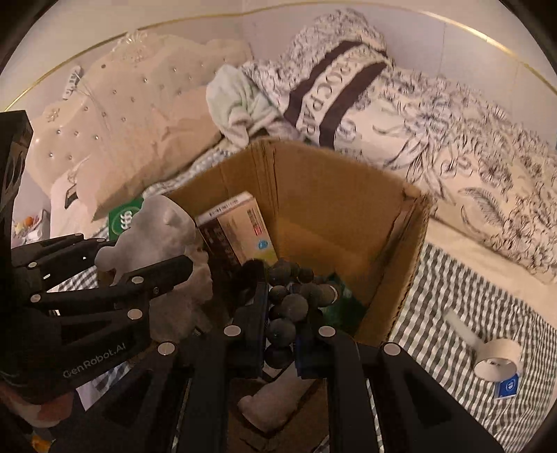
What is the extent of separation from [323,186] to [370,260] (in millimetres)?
128

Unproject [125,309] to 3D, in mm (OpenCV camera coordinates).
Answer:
(-66, 33, 72)

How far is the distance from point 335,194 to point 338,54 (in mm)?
360

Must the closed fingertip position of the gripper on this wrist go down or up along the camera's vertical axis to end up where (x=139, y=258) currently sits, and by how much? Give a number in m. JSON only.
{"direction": "up", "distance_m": 0.022}

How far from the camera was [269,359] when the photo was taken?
88mm

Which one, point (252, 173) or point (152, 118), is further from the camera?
point (152, 118)

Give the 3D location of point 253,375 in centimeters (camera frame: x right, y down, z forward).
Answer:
(-0.8, 4.8, 6.2)

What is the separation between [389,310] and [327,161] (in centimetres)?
17.9

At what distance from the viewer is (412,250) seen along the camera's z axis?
0.496 feet

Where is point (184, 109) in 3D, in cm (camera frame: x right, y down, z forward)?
(-27.6, -36.7, 51.3)

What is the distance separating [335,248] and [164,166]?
16.22 inches

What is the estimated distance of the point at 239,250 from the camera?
0.260 metres

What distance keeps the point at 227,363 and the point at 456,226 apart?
0.456 m

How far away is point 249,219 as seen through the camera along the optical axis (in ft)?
0.831

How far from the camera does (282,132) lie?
0.540 metres

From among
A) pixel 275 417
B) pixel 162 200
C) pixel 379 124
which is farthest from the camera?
pixel 379 124

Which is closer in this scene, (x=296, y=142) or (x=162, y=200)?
(x=162, y=200)

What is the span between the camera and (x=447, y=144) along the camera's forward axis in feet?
0.925

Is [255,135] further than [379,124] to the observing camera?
Yes

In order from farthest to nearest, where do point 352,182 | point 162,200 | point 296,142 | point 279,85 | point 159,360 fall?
point 279,85, point 296,142, point 352,182, point 162,200, point 159,360

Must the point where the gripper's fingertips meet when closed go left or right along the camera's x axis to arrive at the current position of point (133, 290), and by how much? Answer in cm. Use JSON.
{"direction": "left", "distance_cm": 7.2}

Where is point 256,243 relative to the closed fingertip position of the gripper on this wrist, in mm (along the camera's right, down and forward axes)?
(-28, -25, 140)

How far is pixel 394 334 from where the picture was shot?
232mm

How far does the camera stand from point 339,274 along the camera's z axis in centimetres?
29.2

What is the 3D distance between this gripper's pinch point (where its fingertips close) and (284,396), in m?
0.127

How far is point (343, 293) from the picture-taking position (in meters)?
0.237

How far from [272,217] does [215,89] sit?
1.556 feet
